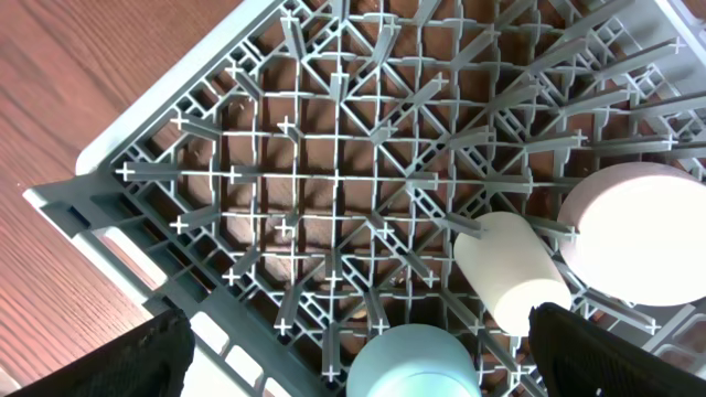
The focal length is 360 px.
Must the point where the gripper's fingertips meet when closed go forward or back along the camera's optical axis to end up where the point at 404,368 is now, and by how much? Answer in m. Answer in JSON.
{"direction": "forward", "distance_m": 0.182}

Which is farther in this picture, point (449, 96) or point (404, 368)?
point (449, 96)

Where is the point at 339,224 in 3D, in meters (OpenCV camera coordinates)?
(-0.016, 0.024, 0.349)

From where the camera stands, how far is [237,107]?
33.8 cm

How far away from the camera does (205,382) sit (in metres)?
0.356

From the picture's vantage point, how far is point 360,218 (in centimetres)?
34.5

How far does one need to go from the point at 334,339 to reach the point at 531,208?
238 millimetres

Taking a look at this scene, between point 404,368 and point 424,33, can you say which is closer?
point 404,368

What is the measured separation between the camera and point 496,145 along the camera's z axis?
0.344 metres

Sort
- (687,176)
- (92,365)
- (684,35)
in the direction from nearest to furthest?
(92,365)
(687,176)
(684,35)

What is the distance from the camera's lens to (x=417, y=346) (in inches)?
11.58

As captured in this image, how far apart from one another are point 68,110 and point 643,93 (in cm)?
56.2

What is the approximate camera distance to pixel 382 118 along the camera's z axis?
342 millimetres

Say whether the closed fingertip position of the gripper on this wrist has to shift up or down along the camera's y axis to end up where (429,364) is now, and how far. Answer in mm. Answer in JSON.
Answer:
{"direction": "down", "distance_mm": 95}

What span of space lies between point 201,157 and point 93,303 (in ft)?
0.594

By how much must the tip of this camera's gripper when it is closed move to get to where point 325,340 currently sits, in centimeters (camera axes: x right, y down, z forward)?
(-2.8, 10.1, 24.7)

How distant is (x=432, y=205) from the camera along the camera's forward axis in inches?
13.73

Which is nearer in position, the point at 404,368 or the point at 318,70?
the point at 404,368

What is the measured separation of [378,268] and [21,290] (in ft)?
1.140

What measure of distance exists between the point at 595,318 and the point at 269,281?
0.341 m

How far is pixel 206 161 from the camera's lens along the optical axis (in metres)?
0.340

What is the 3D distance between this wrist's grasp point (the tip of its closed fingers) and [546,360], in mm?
47

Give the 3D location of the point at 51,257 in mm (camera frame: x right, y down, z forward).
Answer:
(-295, 56, 343)

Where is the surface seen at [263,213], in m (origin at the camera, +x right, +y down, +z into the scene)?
(-0.090, 0.014, 0.348)

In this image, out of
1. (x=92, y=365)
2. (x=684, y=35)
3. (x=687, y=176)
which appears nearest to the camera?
(x=92, y=365)

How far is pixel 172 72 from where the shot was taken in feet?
1.028

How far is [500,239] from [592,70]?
8.16 inches
